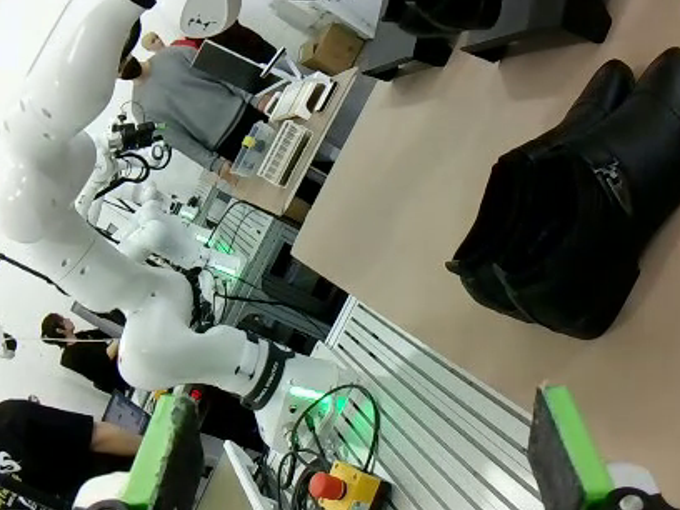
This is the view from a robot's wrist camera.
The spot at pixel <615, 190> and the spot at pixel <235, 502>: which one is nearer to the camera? The spot at pixel <615, 190>
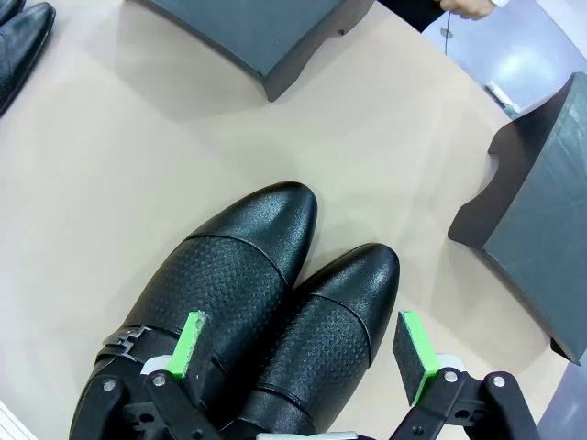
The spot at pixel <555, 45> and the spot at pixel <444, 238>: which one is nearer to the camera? The spot at pixel <444, 238>
